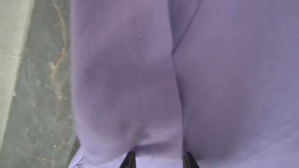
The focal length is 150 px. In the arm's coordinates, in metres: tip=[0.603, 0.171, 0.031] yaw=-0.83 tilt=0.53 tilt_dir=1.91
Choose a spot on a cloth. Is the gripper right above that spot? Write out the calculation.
Cloth: pixel (281, 54)
Where the gripper would land: (162, 151)
Gap right in the picture ~ 0.053 m
Gap up in the picture ~ 0.064 m
Picture right, in the arm's axes = (cos(yaw), sin(yaw)) = (cos(-0.83), sin(-0.83)) = (0.675, -0.738)
Picture up, in the arm's axes = (-sin(yaw), cos(yaw)) = (0.738, 0.675)
Move = gap right * picture right + gap up * picture up = 0.053 * (0.675, -0.738) + 0.064 * (0.738, 0.675) = (0.083, 0.004) m
Goal = tip + move = (0.603, 0.171) + (0.083, 0.004) = (0.686, 0.175) m
Length of the move = sqrt(0.083**2 + 0.004**2) = 0.083 m
Lined up (within 0.02 m)? 0.083 >= 0.02, so no
